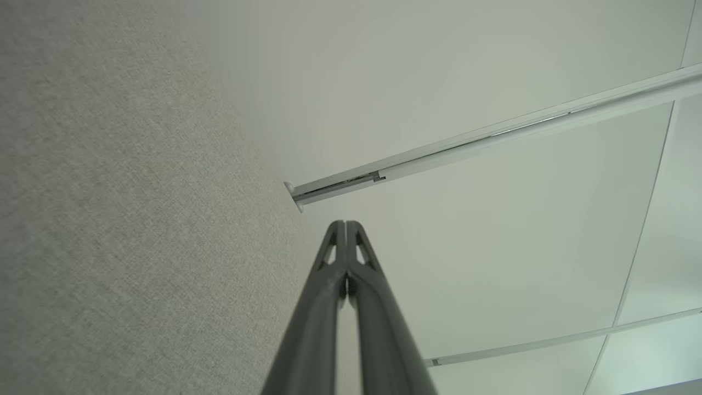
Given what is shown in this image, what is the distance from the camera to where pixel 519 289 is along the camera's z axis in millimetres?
1022

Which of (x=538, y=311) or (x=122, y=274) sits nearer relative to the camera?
(x=122, y=274)

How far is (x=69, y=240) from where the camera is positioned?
12.7cm

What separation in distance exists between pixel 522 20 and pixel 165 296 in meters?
0.79

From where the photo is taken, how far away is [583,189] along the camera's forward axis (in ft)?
2.57

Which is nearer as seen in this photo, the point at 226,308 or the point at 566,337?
the point at 226,308

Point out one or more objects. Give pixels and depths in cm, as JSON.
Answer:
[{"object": "metal rail", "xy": [493, 129], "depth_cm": 69.6}, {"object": "grey padding", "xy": [109, 219], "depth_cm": 14.9}]

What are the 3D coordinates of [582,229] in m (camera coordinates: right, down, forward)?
(0.748, 0.072, 0.862)

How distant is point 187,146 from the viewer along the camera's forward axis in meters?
0.23

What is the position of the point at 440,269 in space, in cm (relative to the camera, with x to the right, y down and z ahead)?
(30.7, 22.0, 96.0)

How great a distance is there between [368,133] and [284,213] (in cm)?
40.7

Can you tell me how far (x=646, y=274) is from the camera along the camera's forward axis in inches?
38.17

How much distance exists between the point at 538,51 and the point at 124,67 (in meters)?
0.77

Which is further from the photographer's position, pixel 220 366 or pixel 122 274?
pixel 220 366

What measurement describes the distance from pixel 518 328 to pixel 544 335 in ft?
0.50

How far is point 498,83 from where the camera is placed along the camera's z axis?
64.0 centimetres

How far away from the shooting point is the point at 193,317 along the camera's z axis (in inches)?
7.24

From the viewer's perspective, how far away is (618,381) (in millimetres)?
1332
